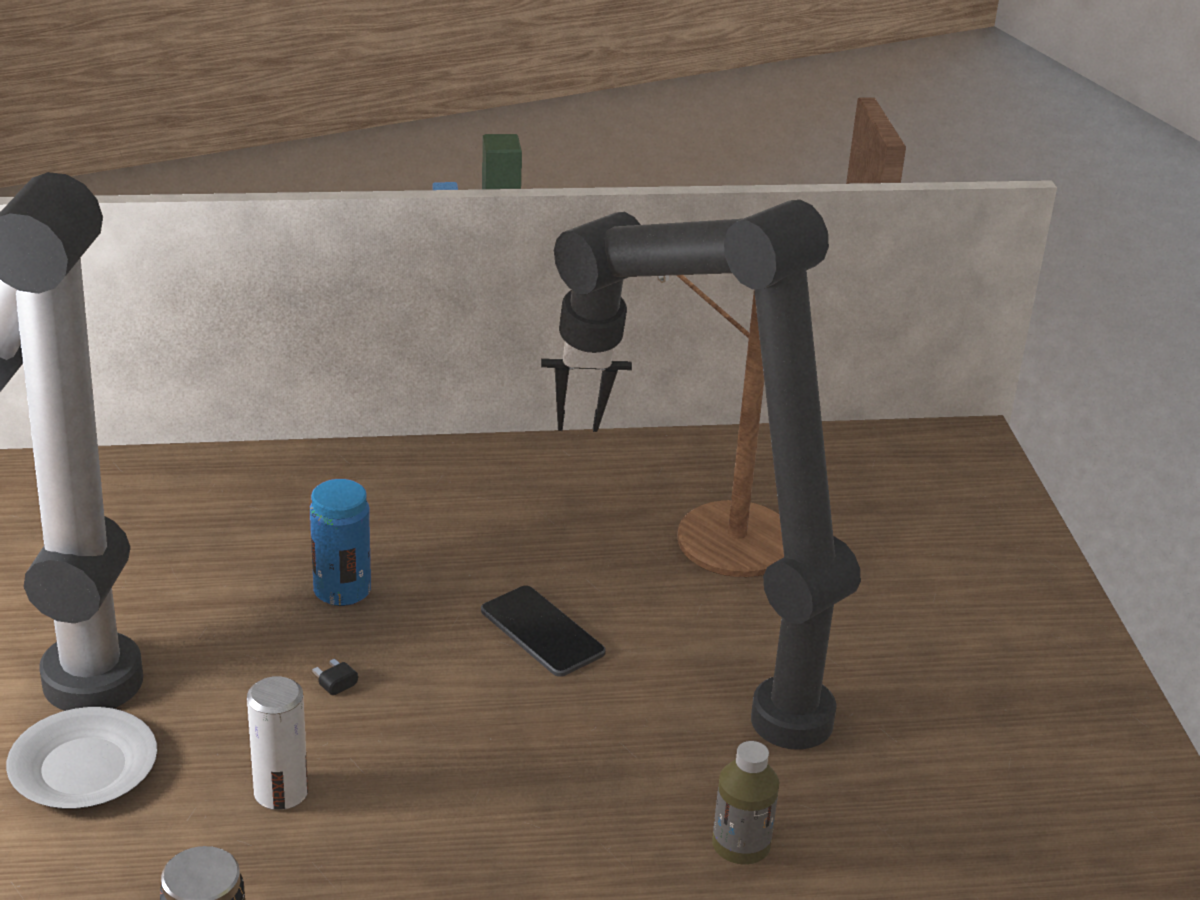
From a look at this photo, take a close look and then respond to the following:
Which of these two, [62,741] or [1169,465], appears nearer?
[62,741]

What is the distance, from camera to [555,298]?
7.657 feet

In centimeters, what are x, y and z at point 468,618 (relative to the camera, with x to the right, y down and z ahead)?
(-14.8, 19.0, 211.3)

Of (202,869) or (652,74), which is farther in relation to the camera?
(652,74)

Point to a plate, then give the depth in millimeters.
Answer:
(81,757), 1892 millimeters

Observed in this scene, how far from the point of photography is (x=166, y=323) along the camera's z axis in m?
2.280

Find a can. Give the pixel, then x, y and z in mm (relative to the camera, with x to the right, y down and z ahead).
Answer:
(278, 742), at (-308, 280, 1796)

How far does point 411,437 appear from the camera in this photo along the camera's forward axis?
2.413 metres

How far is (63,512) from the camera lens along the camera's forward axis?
1830 millimetres

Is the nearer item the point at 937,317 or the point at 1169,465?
the point at 937,317

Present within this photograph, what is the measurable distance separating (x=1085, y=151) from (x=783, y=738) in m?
3.599

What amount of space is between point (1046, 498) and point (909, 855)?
67.7 cm

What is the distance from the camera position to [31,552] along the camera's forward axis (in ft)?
7.133

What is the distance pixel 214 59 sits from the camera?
4758 mm

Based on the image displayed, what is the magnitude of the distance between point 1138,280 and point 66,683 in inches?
128.79

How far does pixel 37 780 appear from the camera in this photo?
73.11 inches

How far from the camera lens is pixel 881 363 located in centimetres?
245.5

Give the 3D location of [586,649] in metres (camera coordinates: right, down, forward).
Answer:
(-0.015, 0.219, 2.065)

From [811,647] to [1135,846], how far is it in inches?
14.73
